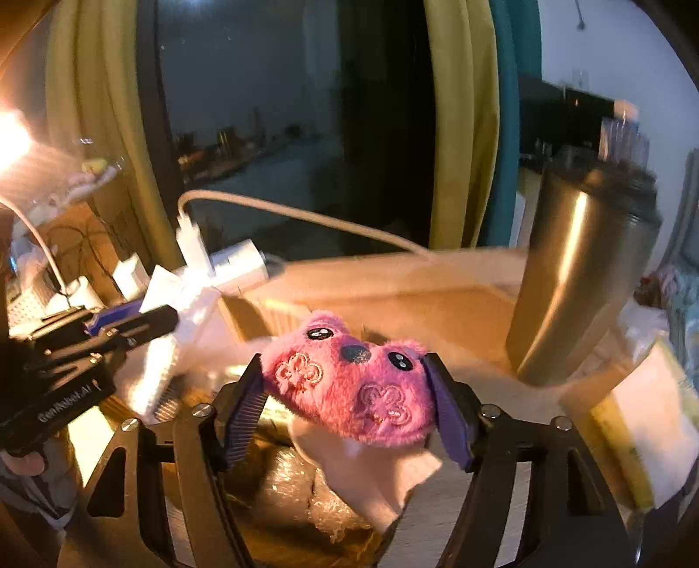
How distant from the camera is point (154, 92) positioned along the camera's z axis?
1.183ft

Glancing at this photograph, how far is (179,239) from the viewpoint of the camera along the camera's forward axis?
0.263m

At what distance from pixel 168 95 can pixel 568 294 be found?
75.9 centimetres

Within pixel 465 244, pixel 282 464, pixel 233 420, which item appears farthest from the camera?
pixel 465 244

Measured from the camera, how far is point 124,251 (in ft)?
1.020

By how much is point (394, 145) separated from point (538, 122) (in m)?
0.830

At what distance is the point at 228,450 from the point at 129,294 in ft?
0.860

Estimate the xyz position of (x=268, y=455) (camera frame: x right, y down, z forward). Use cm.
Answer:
(-4.3, 9.3, 12.3)

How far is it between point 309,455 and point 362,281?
217 mm

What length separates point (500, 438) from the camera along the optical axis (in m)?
0.057

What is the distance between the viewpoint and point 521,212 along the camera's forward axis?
2.583ft

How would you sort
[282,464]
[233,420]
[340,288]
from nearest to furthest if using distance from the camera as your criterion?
[233,420] < [282,464] < [340,288]

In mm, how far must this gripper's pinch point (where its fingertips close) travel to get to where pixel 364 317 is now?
126

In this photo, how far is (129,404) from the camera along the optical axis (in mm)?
117

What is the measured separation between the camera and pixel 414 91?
1.965ft

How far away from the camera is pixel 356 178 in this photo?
0.729 meters

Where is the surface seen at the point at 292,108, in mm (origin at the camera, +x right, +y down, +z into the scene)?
(-133, -446, 563)

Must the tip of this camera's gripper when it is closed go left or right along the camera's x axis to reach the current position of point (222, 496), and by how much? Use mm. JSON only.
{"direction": "left", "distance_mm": 31}

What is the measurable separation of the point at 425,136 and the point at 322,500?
2.739 feet

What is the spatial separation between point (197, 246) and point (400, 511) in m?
0.306

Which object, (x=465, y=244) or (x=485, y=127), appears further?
(x=465, y=244)

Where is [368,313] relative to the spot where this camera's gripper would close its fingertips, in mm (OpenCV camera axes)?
(21, -9, 129)

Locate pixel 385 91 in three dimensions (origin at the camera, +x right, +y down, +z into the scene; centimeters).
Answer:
(10.8, -53.2, 59.4)

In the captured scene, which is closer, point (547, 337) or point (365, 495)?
point (365, 495)

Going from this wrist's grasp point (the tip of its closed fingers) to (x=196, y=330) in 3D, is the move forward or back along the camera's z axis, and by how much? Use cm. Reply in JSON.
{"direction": "forward", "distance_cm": 2.6}

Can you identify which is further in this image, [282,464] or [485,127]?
[485,127]

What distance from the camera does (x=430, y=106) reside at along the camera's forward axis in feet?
2.022
